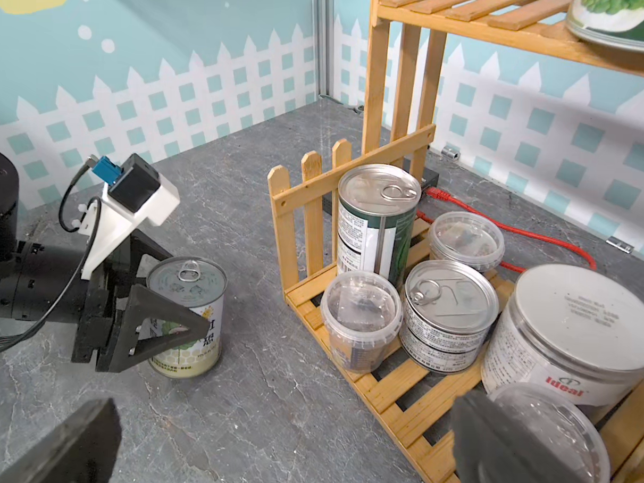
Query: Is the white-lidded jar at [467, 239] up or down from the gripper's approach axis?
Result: down
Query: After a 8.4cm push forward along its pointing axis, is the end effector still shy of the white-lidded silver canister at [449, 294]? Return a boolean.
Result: true
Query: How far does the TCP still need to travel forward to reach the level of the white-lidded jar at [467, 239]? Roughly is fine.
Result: 26cm
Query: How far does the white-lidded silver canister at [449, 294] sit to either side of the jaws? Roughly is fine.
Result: right 15cm
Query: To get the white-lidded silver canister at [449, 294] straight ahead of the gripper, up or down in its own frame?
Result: down
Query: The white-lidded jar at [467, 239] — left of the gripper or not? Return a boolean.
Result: false
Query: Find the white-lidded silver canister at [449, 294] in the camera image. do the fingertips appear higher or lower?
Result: lower
